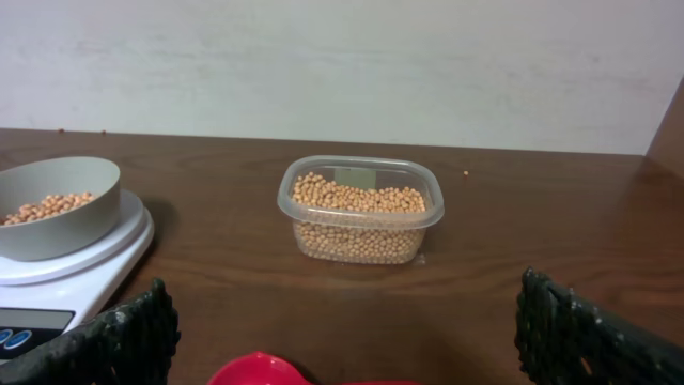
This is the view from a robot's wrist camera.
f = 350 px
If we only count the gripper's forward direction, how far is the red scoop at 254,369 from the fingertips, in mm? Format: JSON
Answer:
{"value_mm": 84}
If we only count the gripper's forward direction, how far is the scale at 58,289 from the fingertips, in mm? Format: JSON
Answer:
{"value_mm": 151}
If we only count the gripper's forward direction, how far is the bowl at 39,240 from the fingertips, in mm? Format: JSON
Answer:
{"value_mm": 155}
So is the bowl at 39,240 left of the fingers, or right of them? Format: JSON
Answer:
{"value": "left"}
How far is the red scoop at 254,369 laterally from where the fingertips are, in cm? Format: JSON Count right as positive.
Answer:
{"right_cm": -5.5}
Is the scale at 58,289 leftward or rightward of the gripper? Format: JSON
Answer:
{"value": "left"}
